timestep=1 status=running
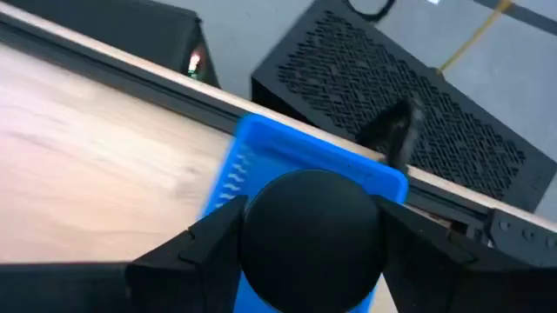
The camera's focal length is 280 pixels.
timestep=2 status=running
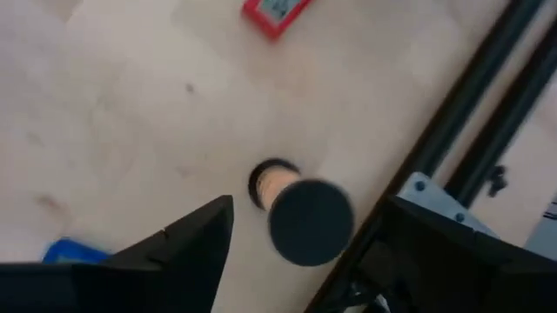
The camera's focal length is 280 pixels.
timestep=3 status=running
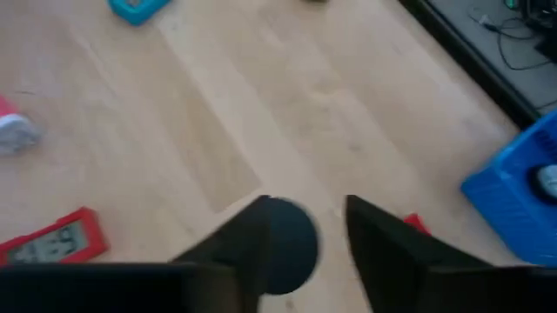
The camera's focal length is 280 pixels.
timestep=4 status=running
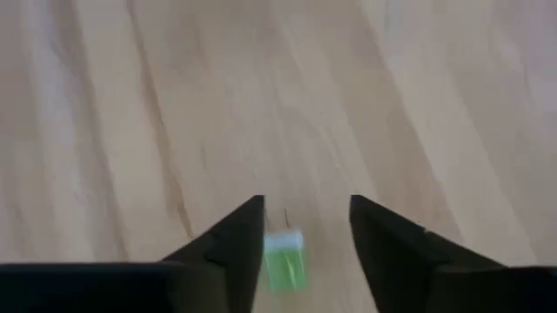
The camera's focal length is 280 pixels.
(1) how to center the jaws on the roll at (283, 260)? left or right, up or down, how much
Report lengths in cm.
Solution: 0.8 left, then 8.3 down
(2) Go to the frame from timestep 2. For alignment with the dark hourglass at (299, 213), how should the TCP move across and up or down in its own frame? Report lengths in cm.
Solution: 0.1 left, then 1.9 down
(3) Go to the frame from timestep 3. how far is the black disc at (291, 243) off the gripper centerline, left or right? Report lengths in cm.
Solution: 0.5 left
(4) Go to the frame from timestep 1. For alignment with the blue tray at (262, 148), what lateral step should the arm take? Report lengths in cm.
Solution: 2.4 left
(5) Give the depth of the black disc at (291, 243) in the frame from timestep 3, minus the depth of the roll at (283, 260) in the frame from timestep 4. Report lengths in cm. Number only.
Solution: -6.8
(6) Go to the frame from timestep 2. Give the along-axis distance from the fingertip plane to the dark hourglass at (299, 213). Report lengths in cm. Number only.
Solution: 2.5
